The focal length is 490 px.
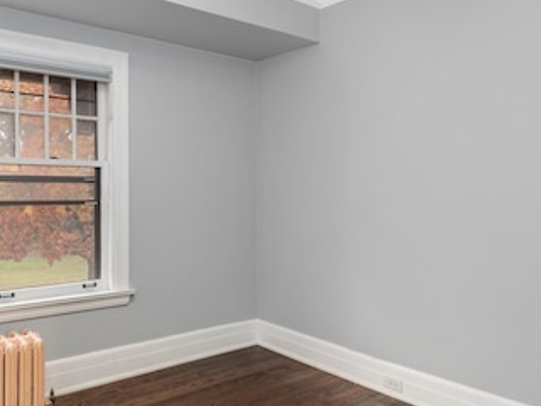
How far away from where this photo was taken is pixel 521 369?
9.98ft

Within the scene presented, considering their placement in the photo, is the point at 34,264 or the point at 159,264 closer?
the point at 34,264

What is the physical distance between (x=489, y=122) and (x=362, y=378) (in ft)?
6.37

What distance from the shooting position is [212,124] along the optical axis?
4.12 m

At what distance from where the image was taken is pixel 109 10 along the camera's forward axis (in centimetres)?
304

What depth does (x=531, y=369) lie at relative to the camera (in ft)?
9.86

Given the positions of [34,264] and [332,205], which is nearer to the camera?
[34,264]

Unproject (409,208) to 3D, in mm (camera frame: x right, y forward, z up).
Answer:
(908, 3499, -36)

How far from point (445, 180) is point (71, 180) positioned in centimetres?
254

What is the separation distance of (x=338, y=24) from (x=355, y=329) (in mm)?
2303

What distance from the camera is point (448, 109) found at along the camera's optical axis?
330 cm

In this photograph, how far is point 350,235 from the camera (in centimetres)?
384

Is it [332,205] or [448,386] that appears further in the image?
[332,205]

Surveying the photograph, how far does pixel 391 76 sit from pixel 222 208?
169 cm

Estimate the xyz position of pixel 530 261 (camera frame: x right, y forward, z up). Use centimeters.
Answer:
(141, 300, -32)

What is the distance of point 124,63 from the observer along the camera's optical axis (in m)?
3.50

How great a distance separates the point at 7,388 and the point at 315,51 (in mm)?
3248

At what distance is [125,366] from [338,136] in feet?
7.80

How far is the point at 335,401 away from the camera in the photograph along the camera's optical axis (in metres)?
3.40

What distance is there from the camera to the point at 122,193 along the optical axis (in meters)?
3.53

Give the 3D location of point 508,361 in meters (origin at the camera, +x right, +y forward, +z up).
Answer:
(1.32, 3.09, -0.90)
